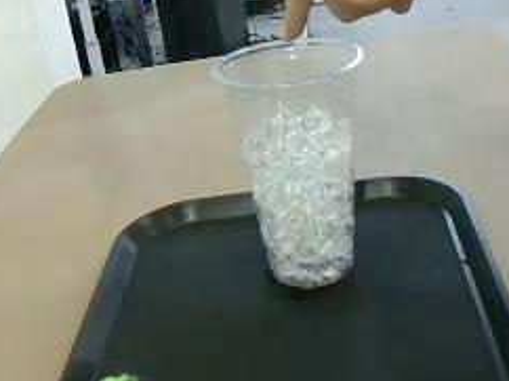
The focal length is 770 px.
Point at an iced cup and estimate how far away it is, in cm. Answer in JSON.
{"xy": [293, 91], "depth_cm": 42.3}
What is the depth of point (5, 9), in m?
1.882
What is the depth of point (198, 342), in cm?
44.2
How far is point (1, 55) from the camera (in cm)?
193.0
